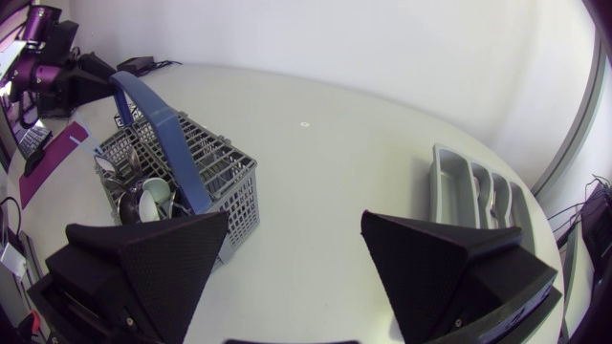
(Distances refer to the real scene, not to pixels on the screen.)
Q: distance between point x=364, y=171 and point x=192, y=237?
roughly 358 mm
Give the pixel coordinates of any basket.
x=225, y=186
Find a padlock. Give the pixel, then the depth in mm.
not visible
